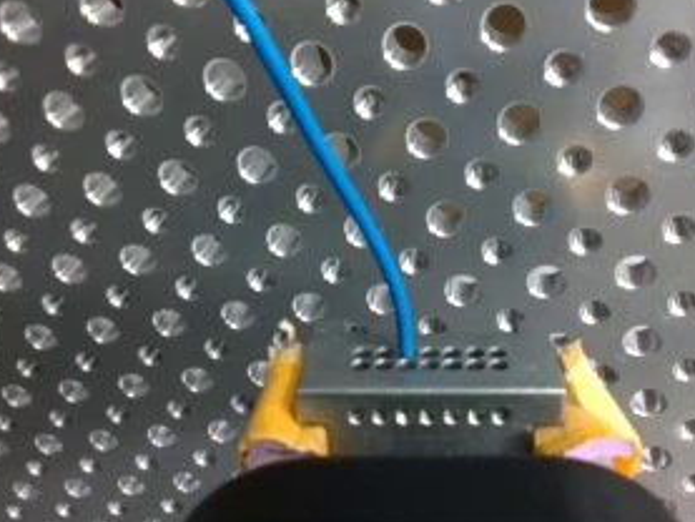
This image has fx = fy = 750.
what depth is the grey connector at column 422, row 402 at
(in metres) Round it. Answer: Roughly 0.11 m from the viewpoint.
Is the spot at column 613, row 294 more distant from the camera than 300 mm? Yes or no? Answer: No
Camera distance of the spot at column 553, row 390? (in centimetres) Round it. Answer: 11 cm or so.
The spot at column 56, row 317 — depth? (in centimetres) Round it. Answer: I'd say 22 cm.
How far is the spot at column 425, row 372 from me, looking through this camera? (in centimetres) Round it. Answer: Around 12 cm.
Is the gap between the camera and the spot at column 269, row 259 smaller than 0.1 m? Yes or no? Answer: No
